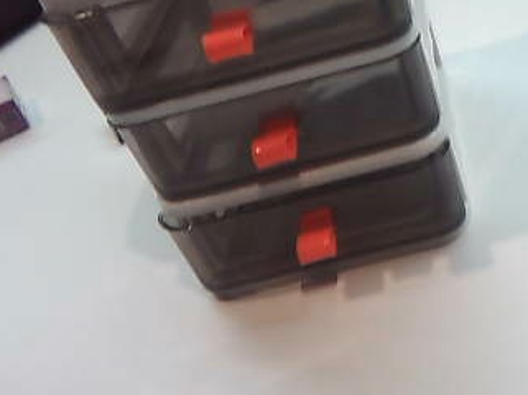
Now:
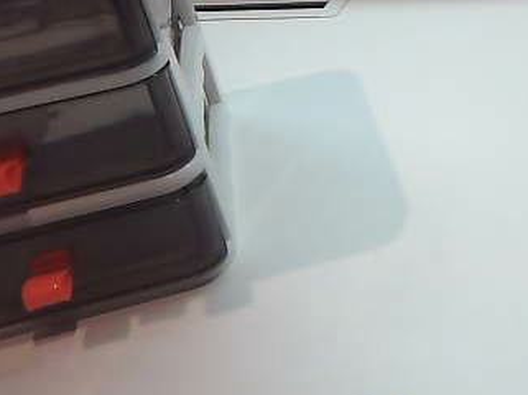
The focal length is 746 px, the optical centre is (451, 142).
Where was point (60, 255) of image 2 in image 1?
[323, 214]
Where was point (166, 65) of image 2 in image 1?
[417, 38]
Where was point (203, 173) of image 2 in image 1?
[446, 140]
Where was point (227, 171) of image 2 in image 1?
[454, 135]
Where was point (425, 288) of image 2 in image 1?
out of view
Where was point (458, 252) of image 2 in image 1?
out of view
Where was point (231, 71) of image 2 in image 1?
[441, 33]
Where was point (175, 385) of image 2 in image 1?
[432, 339]
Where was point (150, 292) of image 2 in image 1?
[398, 249]
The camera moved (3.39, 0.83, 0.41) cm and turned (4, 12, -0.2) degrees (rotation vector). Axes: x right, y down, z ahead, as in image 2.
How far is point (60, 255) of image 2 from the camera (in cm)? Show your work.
Match in image 1: (323, 214)
Lens distortion: small
Corrected for the turn = (323, 214) rotated by (-4, -12, 0.2) degrees = (151, 273)
Shift in x = 151 - 60 = 91 px
Pixels from centre = 151 - 451 = -300 px
Depth = (focal length * move right - pixels from centre * move ahead) / shift = (746 * 3.39 - (-300) * 0.41) / 91 = (2528.94 - (-123)) / 91 = 2651.94 / 91 = 29.1 cm
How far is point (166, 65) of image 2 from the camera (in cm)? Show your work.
Match in image 1: (417, 38)
Lens distortion: small
Corrected for the turn = (417, 38) rotated by (-4, -12, 0.2) degrees = (258, 88)
Shift in x = 258 - 166 = 92 px
Pixels from centre = 258 - 451 = -193 px
Depth = (focal length * move right - pixels from centre * move ahead) / shift = (746 * 3.39 - (-193) * 0.41) / 92 = (2528.94 - (-79.13)) / 92 = 2608.07 / 92 = 28.3 cm
